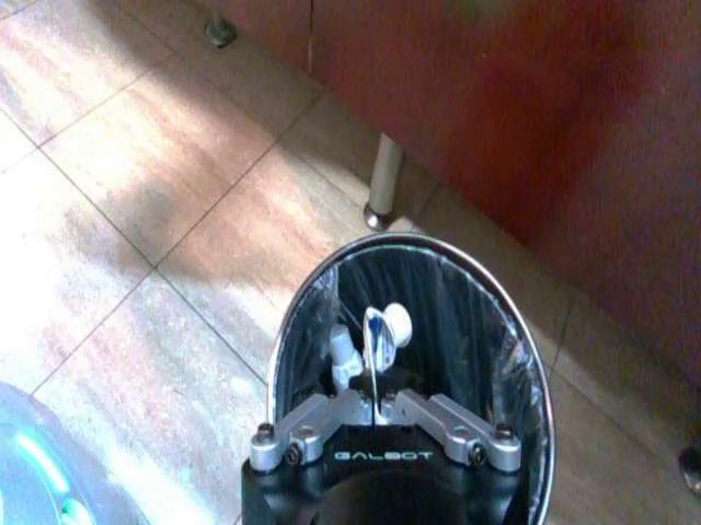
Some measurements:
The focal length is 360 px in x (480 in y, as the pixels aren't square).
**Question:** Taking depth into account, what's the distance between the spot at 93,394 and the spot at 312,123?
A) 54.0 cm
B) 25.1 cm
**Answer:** A)

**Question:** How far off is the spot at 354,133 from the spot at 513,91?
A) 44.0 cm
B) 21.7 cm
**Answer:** A)

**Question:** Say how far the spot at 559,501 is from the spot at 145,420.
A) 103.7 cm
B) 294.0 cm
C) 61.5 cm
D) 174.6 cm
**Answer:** C)

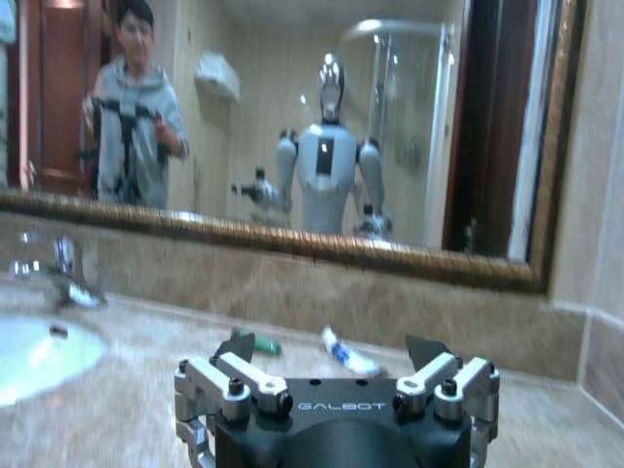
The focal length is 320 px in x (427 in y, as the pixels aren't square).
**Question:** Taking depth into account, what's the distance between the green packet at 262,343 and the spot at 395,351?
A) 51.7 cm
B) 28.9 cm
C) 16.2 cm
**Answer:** B)

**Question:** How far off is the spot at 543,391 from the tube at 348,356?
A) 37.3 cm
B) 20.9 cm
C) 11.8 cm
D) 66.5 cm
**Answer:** A)

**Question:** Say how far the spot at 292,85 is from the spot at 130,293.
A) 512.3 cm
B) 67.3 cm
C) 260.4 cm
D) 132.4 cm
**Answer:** C)

